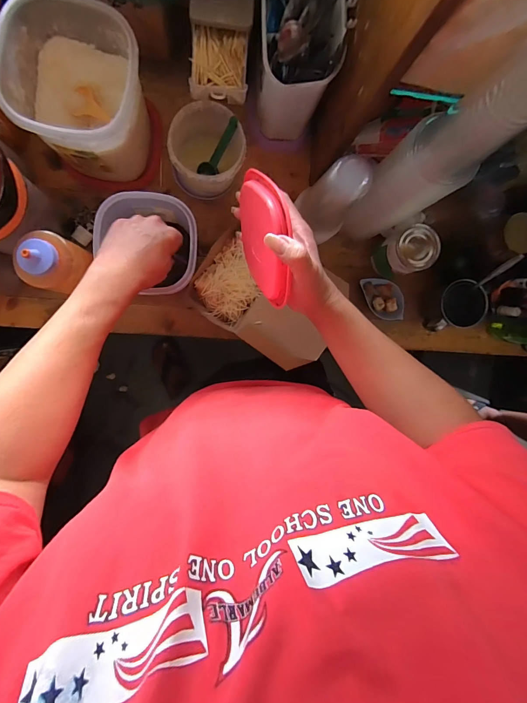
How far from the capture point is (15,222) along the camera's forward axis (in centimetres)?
42.5

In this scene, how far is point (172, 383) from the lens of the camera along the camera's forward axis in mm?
1369

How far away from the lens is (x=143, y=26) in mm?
537

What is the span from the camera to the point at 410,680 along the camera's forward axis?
6.48 inches

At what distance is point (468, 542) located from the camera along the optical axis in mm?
225

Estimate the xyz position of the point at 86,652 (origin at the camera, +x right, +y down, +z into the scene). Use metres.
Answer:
(-0.089, 0.150, 0.174)

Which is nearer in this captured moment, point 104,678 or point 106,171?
point 104,678

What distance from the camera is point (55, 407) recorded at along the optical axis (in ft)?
1.074

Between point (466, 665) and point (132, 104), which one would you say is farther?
point (132, 104)

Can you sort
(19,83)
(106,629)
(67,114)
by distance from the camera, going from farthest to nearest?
1. (67,114)
2. (19,83)
3. (106,629)

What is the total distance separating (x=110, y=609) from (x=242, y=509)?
0.325 feet

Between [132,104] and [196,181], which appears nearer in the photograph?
[132,104]

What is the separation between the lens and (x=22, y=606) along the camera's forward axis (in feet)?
0.669

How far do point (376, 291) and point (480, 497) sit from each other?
47.7cm

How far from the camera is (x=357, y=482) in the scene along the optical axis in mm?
264

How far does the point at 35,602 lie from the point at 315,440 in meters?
0.235

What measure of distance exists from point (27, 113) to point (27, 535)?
0.531 metres

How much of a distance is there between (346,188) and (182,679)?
0.496m

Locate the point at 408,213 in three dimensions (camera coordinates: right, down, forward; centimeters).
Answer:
(22.3, -21.8, 53.3)

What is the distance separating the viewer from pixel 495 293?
0.624 m

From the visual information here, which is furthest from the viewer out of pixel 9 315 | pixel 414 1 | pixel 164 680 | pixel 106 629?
pixel 9 315

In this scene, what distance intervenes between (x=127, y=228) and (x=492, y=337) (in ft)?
2.281

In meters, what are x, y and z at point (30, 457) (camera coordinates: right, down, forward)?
(-0.217, 0.097, 0.310)
